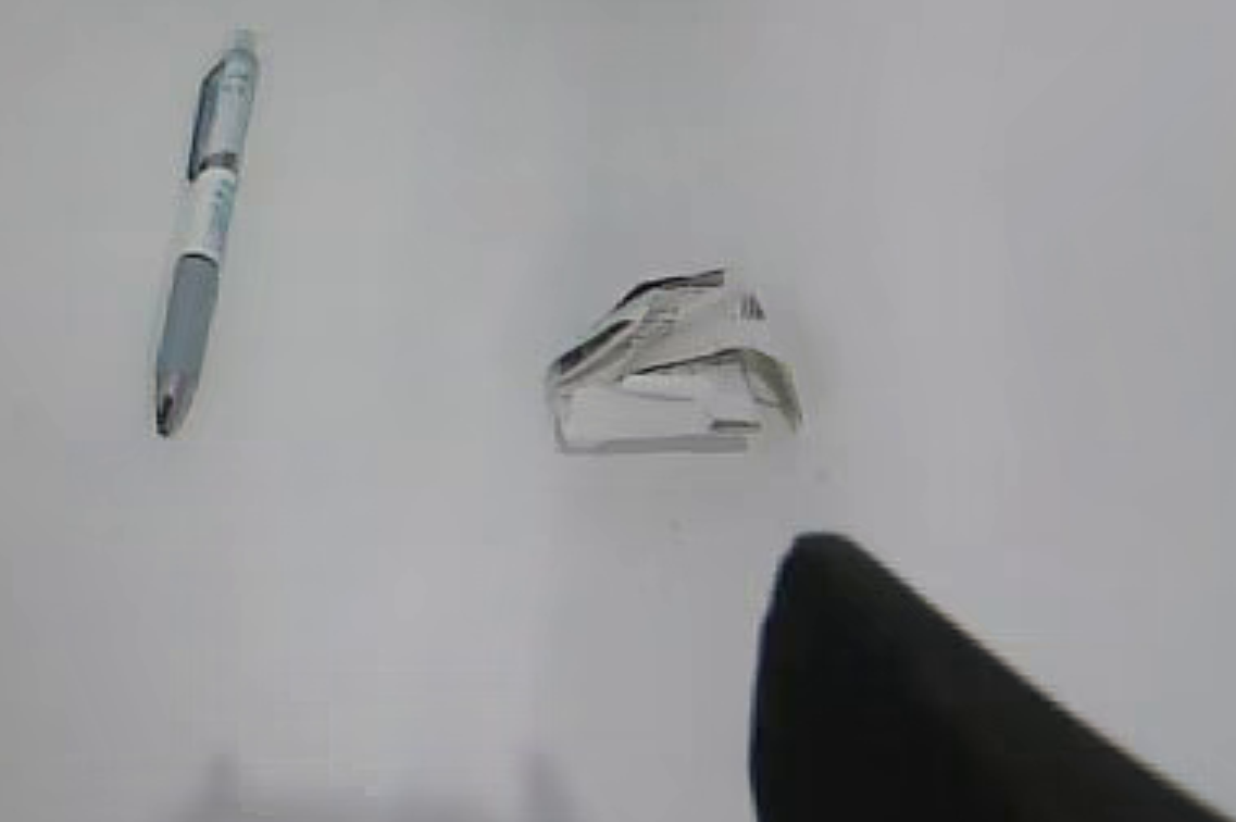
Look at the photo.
Can I get the width of the waste paper? A rough figure will do.
6 cm.
What's the distance from my viewpoint to the waste paper? A rough figure will do.
40 cm.
